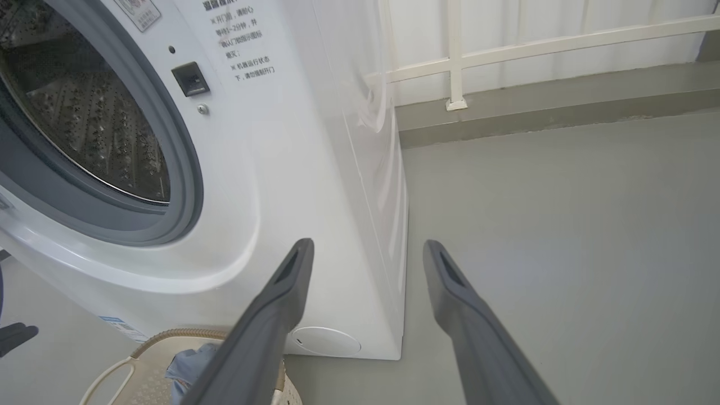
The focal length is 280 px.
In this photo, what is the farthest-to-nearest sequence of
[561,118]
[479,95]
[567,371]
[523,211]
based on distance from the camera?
[479,95] > [561,118] > [523,211] > [567,371]

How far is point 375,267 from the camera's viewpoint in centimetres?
30.1

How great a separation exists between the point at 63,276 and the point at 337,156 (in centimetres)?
51.8

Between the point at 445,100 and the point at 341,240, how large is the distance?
2.971 ft

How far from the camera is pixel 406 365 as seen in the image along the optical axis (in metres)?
0.430

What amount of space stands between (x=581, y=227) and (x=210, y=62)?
2.233 ft

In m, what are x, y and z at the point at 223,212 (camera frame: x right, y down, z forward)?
(-0.141, 0.010, 0.290)

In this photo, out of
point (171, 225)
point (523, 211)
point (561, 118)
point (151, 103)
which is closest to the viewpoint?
point (151, 103)

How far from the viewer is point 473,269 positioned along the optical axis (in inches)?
21.20

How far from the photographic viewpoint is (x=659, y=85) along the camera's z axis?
77.7 cm

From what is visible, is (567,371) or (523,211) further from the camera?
(523,211)

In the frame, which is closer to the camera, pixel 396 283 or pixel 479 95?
pixel 396 283

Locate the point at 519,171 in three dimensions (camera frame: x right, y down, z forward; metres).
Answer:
(0.438, -0.085, 0.742)

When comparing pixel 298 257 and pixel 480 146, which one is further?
pixel 480 146

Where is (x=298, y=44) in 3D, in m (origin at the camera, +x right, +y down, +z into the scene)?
(-0.035, -0.094, 0.162)

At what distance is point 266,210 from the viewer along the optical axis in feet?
0.821

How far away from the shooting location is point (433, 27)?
32.24 inches

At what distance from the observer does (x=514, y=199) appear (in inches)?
26.19

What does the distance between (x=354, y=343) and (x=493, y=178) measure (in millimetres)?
575

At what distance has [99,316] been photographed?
0.511m

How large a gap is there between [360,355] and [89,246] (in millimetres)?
422

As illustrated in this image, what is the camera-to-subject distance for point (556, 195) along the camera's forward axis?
0.640 metres

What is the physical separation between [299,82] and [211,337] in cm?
40.8
